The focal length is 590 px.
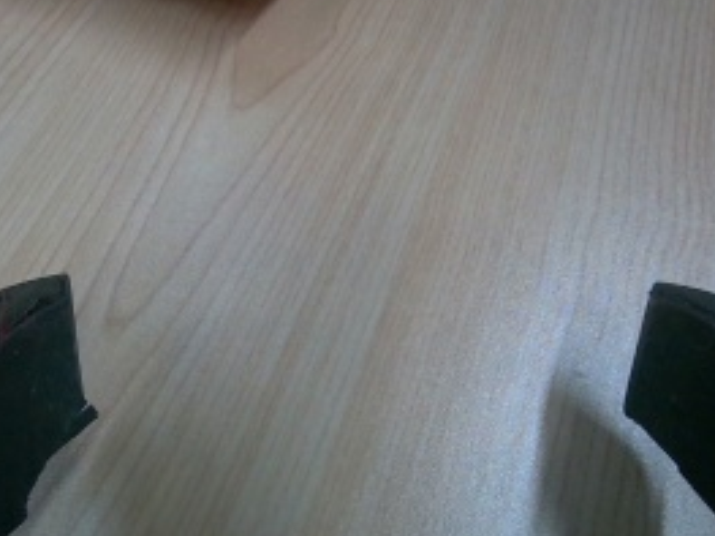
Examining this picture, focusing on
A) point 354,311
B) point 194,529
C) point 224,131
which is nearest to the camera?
point 194,529

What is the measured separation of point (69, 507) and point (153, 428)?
0.02 metres

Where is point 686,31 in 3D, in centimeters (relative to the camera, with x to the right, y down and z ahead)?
(8.0, -5.8, 15.4)

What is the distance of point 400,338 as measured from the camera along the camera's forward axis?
0.11 m

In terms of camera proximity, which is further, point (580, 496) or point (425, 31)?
point (425, 31)

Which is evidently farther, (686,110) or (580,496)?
(686,110)

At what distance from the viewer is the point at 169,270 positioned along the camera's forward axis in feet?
0.37

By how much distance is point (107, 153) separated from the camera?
0.13 meters

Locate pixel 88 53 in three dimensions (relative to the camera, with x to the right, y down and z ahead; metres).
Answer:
(-0.068, -0.055, 0.144)

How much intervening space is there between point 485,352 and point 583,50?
0.09 m

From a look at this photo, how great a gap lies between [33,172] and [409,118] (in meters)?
0.09

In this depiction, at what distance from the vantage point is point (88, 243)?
116 mm

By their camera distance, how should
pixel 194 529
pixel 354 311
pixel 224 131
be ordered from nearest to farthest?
pixel 194 529
pixel 354 311
pixel 224 131

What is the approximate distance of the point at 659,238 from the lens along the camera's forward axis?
0.12 meters

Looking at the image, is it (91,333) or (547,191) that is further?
(547,191)

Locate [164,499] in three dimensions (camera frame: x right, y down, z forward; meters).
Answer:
(-0.032, 0.038, 0.093)

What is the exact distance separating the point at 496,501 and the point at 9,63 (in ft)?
0.49

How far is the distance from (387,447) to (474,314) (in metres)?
0.03

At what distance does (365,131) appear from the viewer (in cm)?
13.4

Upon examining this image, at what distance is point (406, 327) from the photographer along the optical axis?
111mm

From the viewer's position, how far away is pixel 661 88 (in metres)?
0.14

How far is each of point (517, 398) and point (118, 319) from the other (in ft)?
0.24

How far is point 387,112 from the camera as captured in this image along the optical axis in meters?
0.14
